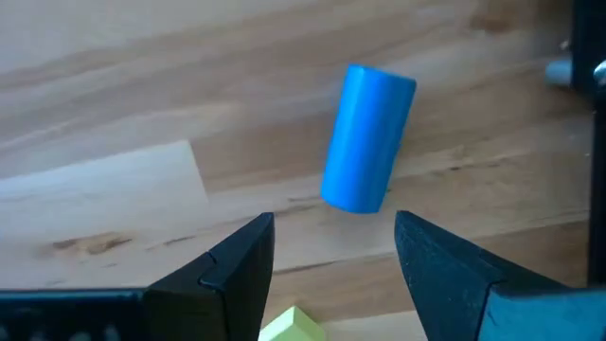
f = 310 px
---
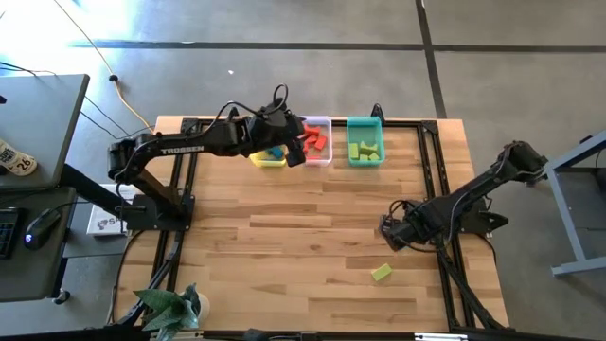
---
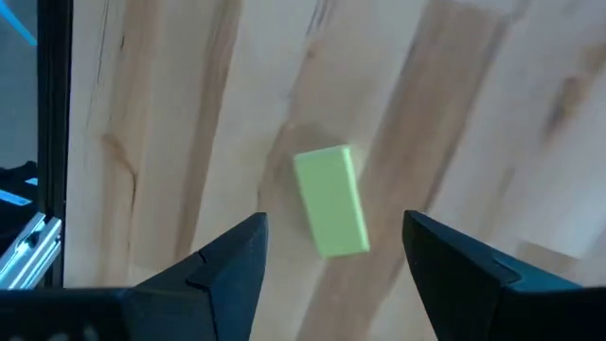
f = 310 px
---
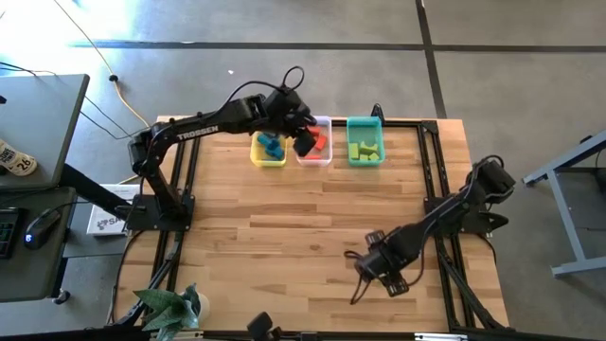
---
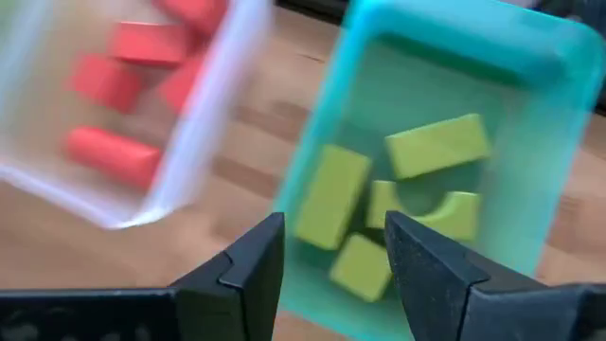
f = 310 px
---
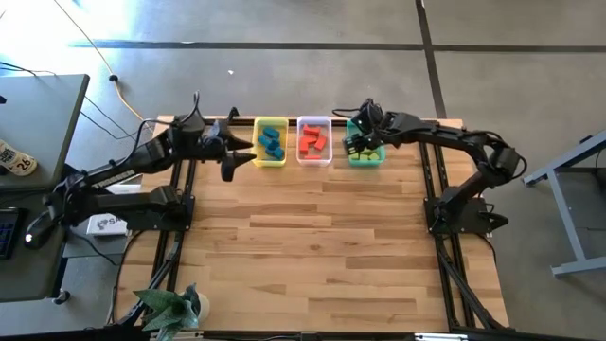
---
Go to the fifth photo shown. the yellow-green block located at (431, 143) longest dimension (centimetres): 6.0
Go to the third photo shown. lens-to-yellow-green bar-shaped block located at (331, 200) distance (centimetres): 18.1
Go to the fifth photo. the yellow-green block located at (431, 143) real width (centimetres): 2.9
